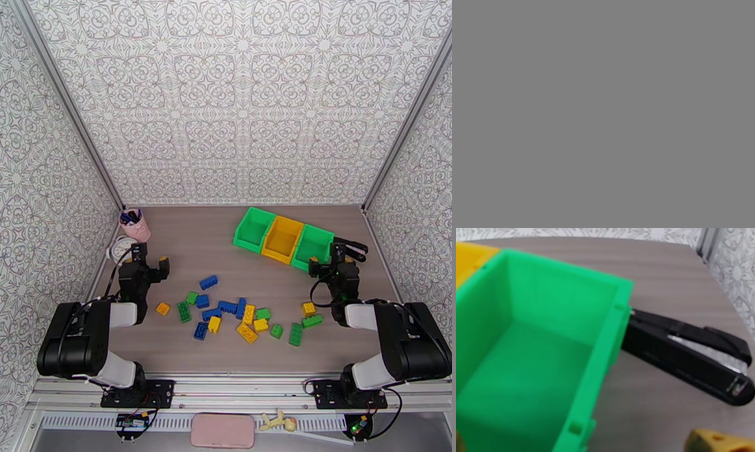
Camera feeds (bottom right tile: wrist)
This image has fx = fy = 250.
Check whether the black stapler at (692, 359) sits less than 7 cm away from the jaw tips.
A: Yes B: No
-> B
